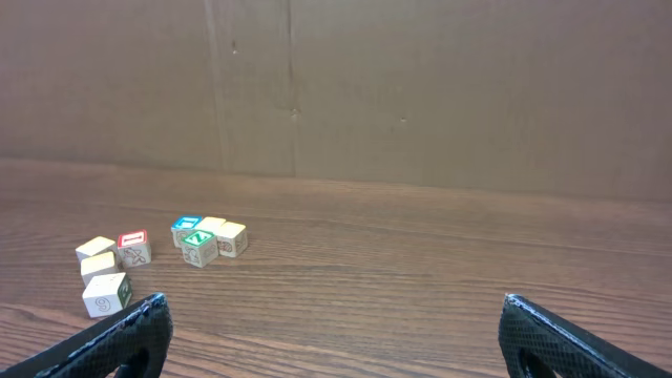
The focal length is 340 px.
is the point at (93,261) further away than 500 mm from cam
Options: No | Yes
No

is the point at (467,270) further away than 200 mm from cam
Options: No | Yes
Yes

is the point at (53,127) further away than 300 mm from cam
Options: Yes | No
Yes

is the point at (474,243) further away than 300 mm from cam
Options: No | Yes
Yes

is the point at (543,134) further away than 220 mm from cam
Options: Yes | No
Yes

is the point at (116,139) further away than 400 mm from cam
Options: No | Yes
Yes

